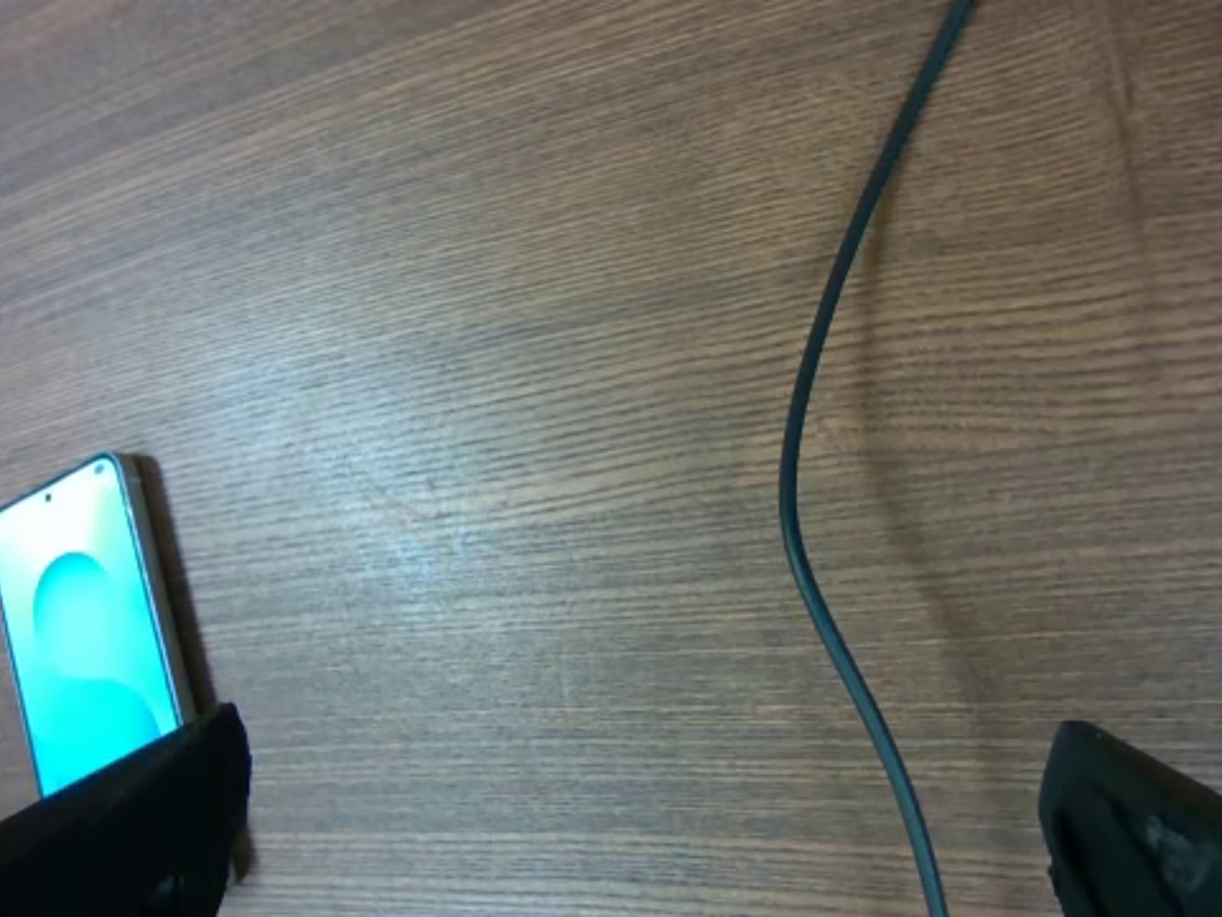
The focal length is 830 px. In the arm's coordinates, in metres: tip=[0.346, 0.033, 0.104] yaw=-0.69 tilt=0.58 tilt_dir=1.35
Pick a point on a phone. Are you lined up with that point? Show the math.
Phone: pixel (82, 625)
Where the gripper would land: (780, 634)
Gap right in the picture ≈ -0.223 m
Gap up in the picture ≈ -0.006 m
Picture right, in the arm's axes = (cos(yaw), sin(yaw)) = (cos(-0.69), sin(-0.69)) = (0.771, -0.637)
Picture up, in the arm's axes = (-sin(yaw), cos(yaw)) = (0.637, 0.771)
Move = gap right · picture right + gap up · picture up = -0.223 · (0.771, -0.637) + (-0.006) · (0.637, 0.771) = (-0.176, 0.137) m
New position = tip + move = (0.346, 0.033) + (-0.176, 0.137) = (0.170, 0.170) m
Length of the move = √((-0.176)² + 0.137²) = 0.223 m
Lined up (within 0.02 m)? 0.223 ≥ 0.02, so no
